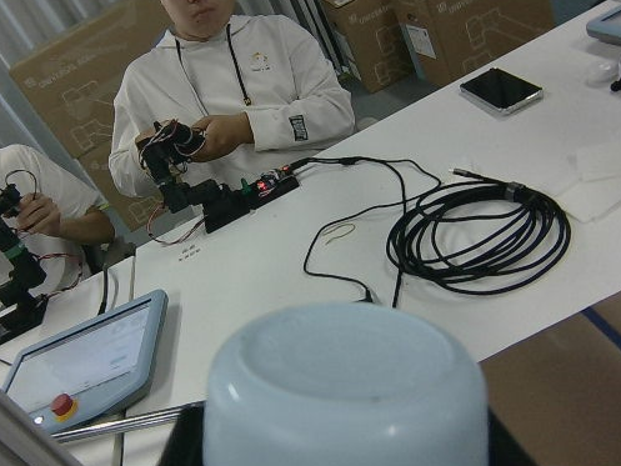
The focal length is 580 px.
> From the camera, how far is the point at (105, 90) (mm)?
2647 millimeters
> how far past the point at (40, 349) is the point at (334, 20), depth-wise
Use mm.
2016 millimeters
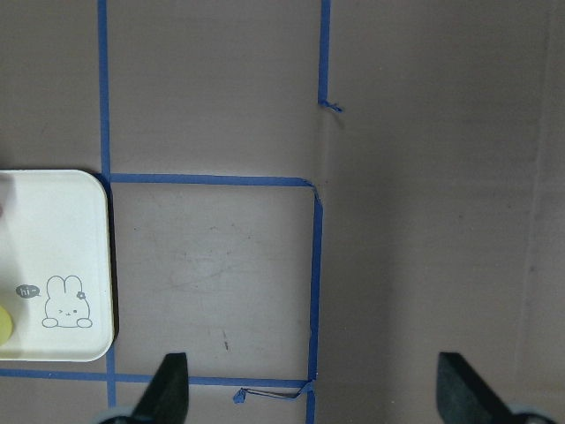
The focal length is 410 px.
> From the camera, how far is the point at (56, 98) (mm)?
451 millimeters
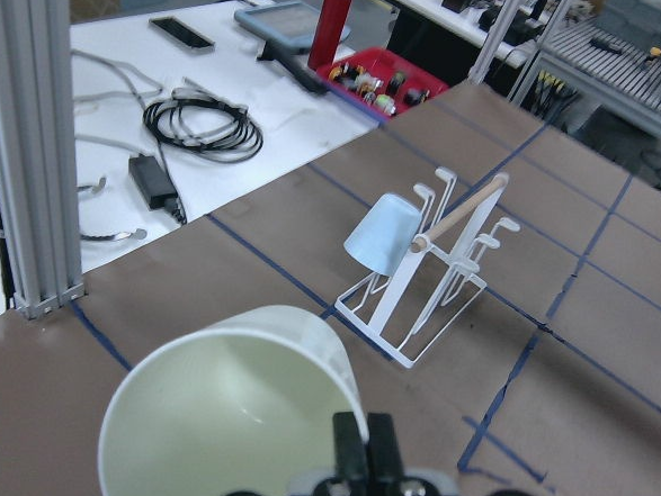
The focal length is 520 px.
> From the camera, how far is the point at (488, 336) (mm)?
745 millimeters
